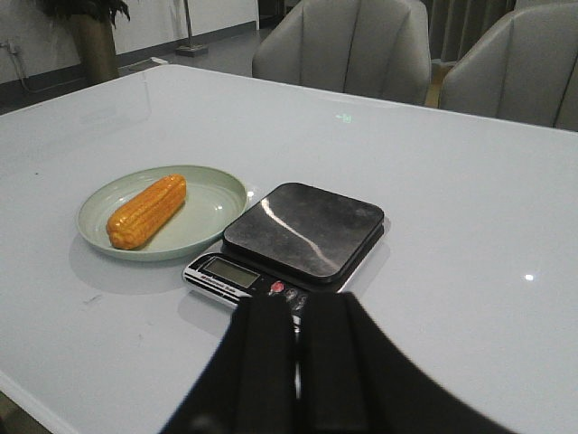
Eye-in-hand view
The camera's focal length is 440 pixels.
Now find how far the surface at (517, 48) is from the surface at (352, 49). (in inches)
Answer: That's roughly 15.8 inches.
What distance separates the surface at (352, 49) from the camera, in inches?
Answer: Approximately 47.8 inches.
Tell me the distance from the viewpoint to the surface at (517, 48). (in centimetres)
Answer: Maybe 101.0 centimetres.
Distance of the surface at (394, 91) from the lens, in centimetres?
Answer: 111.8 centimetres from the camera.
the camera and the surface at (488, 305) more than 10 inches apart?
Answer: yep
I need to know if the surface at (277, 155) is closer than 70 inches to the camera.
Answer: yep
